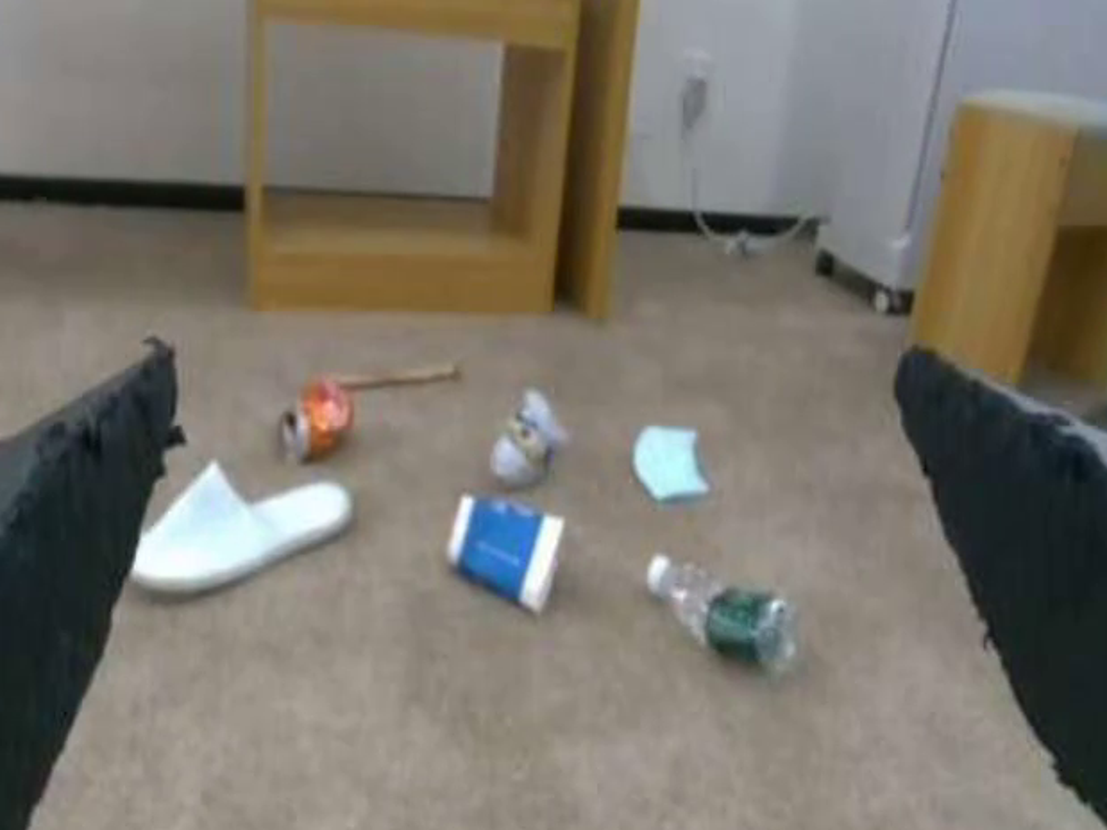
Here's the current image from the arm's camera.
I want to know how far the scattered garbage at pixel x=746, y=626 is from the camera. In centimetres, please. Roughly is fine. It's about 86cm away.
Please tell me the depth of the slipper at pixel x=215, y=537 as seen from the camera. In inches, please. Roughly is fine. Maybe 36in.
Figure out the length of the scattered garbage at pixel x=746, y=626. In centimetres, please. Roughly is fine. Probably 16cm.
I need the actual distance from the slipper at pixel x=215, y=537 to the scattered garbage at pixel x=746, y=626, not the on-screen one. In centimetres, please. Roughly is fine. Straight line: 55cm.
